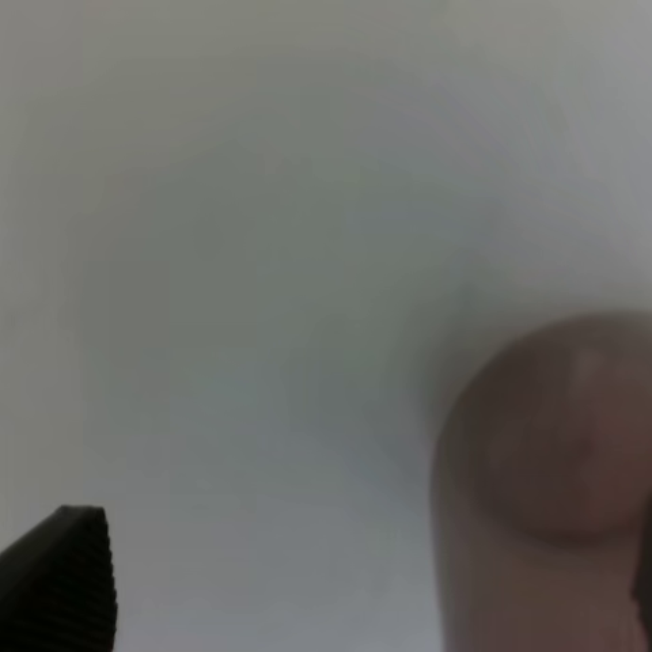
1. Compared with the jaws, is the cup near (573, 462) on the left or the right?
Hmm, right.
